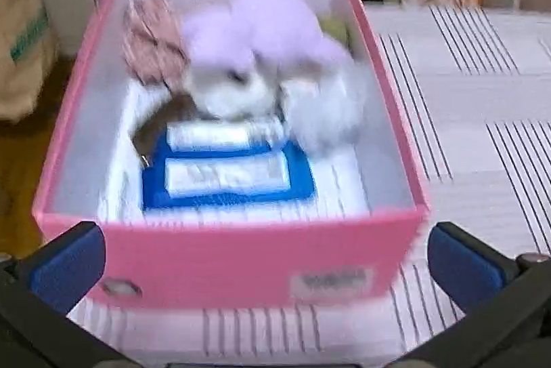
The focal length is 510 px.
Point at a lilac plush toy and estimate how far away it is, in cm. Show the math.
Location: (268, 22)
Endpoints: (182, 31), (317, 19)
Apparent size = sqrt((317 - 182)^2 + (31 - 19)^2) = 136 px
Physical size: about 10.0 cm
Distance = focal length * physical size / apparent size = 510 * 10.0 / 136 = 37.5 cm
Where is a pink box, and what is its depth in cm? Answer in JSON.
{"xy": [324, 260], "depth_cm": 26.5}
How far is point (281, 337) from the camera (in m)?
0.298
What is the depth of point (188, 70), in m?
0.402
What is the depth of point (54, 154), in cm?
26.6
